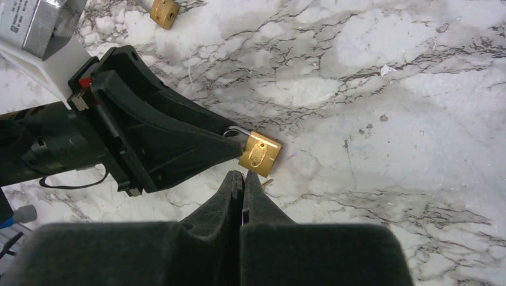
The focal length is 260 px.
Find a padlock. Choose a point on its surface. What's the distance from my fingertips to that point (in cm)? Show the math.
Where the fingertips would meet: pixel (245, 177), depth ≈ 14.9 cm
Padlock: pixel (262, 148), depth ≈ 24.1 cm
Ahead = object depth - fingertip depth = 24.1 - 14.9 = 9.2 cm
Right of the fingertips ≈ 1.3 cm
Down from the fingertips ≈ -1.5 cm
Total distance = √(ahead² + right² + down²) = √(9.2² + 1.3² + (-1.5)²) = 9.4 cm
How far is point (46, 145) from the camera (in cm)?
18.7
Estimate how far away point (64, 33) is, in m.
0.158
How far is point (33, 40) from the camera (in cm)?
14.2
